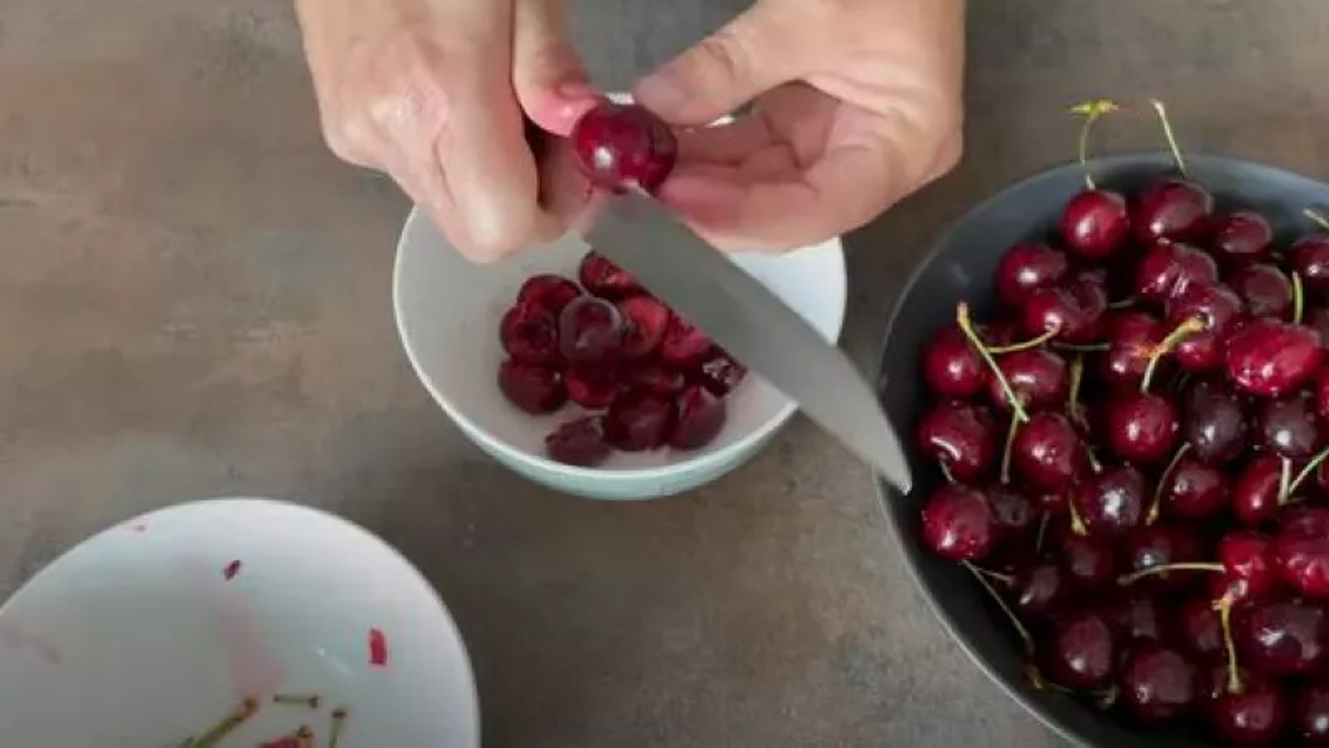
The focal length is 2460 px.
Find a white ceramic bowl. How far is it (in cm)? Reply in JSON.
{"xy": [517, 437], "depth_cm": 70.5}
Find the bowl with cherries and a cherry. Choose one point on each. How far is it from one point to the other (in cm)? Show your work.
Bowl with cherries: at (597, 344), depth ≈ 71.1 cm
Cherry: at (623, 147), depth ≈ 61.1 cm
Gap across the image ≈ 4.9 cm
Depth gap = 71.1 - 61.1 = 10.0 cm
Straight-line distance = sqrt(gap across the image^2 + depth gap^2) = sqrt(4.9^2 + 10.0^2) = 11.1 cm
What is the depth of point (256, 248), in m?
0.769
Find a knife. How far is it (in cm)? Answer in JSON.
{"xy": [748, 324], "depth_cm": 60.2}
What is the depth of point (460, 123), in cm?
61.8
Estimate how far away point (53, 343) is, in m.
0.753
